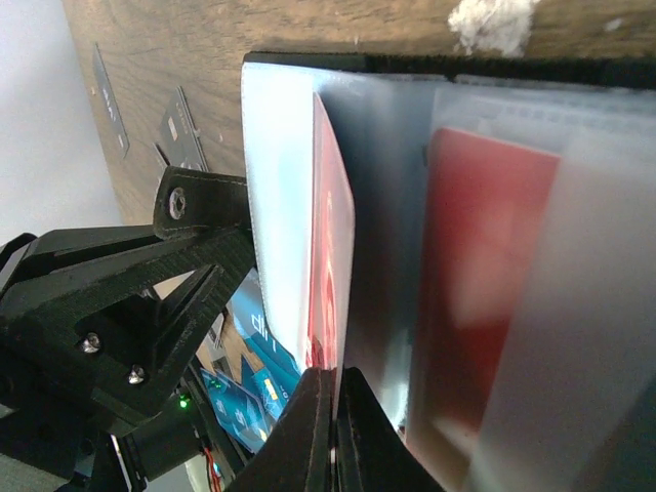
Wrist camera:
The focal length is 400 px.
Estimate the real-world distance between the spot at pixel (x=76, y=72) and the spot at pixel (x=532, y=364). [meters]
0.580 m.

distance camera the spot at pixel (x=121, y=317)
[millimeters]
158 mm.

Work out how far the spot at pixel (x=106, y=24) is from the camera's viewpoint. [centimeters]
27.0 cm.

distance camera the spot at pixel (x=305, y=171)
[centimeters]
11.1 cm.

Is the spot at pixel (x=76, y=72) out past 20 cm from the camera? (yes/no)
Yes.

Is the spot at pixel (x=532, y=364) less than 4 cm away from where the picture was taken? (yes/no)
No.

